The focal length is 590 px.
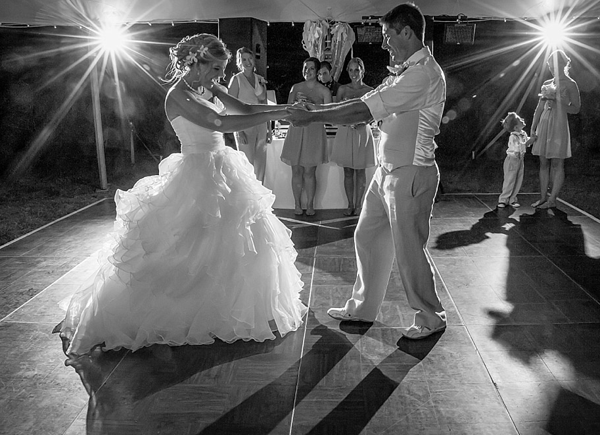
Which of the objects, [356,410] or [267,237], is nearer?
[356,410]

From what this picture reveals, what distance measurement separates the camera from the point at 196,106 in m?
3.13

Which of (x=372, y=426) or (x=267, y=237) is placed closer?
(x=372, y=426)

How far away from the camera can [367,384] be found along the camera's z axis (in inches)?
103

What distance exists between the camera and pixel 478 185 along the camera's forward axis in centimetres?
787

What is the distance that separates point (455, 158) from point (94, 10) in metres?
6.19

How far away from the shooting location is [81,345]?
9.61 feet

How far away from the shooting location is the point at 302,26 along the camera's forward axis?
9310mm

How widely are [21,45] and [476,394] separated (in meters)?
8.66

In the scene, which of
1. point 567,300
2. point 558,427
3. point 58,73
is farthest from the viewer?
point 58,73

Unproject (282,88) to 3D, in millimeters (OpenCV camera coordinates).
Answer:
(-282, -2161, 10068)

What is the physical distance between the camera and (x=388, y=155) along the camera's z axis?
301 centimetres

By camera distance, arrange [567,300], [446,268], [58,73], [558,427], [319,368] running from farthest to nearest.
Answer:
[58,73]
[446,268]
[567,300]
[319,368]
[558,427]

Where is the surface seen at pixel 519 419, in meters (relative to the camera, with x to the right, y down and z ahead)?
(0.88, 0.81, 2.32)

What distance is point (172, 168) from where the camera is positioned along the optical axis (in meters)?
3.21

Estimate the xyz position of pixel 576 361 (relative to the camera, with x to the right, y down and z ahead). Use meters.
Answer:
(1.35, 0.70, 2.82)

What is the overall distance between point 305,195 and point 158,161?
4266mm

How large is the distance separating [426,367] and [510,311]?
0.99 meters

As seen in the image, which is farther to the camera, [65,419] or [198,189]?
[198,189]

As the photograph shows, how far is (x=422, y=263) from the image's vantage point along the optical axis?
3052mm

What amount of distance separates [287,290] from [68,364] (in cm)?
115

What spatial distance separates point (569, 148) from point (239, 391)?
518 cm

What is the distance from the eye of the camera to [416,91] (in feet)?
9.36
